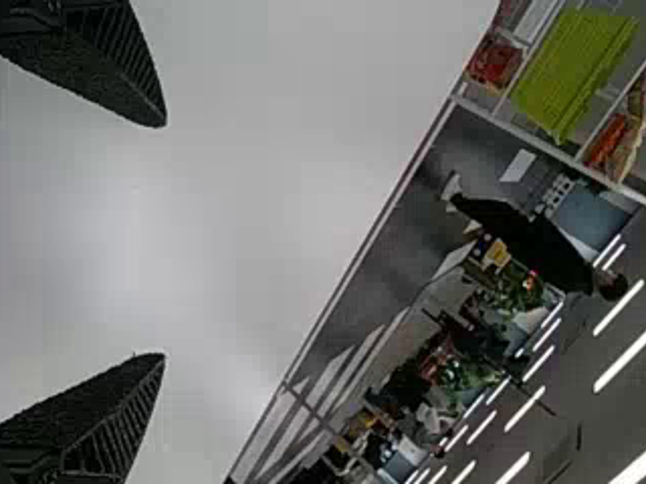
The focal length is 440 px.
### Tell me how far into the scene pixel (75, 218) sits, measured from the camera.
around 9.0 in

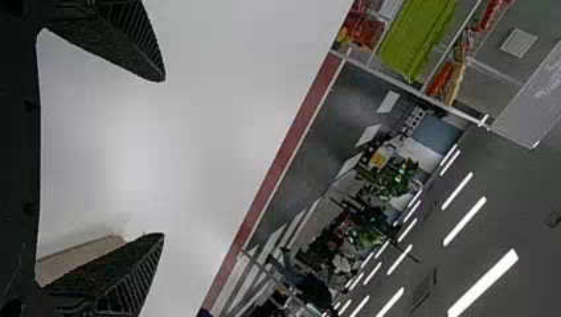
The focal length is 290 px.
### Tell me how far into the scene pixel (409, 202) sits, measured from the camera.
around 409.1 in

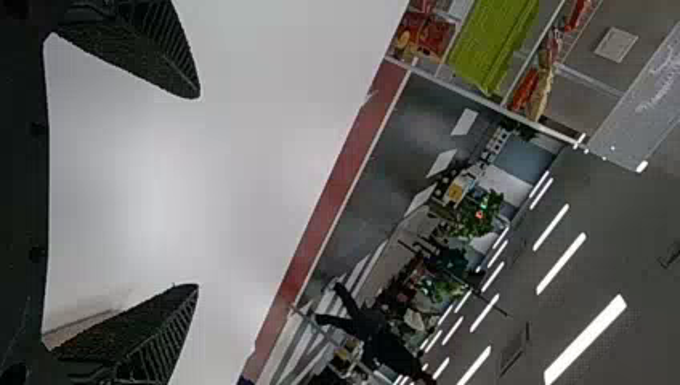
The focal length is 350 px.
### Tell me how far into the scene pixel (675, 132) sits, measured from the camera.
around 61.2 in

